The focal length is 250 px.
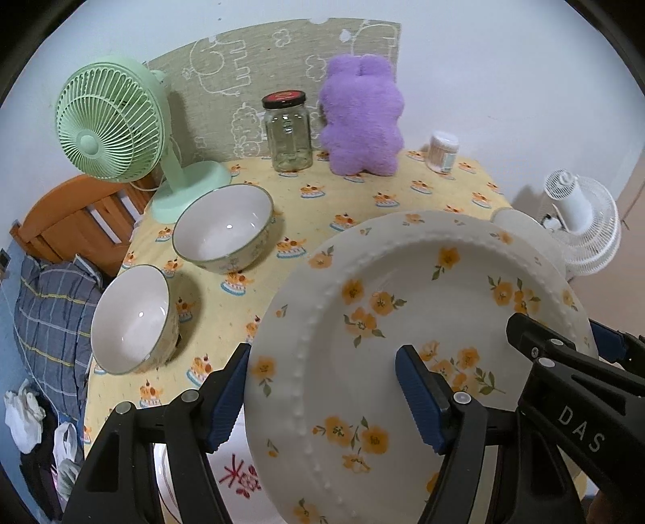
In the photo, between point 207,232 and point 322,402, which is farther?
point 207,232

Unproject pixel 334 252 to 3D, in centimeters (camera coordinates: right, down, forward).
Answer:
(0.5, -1.5, 13.2)

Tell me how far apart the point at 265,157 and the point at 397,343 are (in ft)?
1.495

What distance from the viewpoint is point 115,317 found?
21.5cm

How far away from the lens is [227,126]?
397 millimetres

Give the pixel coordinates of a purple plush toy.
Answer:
(362, 117)

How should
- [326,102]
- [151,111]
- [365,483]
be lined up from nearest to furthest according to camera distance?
[365,483]
[151,111]
[326,102]

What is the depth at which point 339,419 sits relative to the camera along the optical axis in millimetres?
103

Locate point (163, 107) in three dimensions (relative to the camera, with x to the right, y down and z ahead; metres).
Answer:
(-0.194, -0.210, 0.194)

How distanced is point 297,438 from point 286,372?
0.095ft

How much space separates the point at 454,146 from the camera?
35.7 cm

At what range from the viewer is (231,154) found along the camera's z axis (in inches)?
17.91

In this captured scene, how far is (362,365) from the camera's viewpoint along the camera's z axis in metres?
0.122

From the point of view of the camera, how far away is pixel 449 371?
0.400 feet

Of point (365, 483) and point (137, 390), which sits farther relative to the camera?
point (137, 390)

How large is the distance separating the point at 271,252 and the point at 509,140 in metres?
0.606

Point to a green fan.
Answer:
(113, 121)

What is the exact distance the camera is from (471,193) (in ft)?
1.231

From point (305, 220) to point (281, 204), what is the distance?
0.055 meters

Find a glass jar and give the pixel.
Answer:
(288,129)
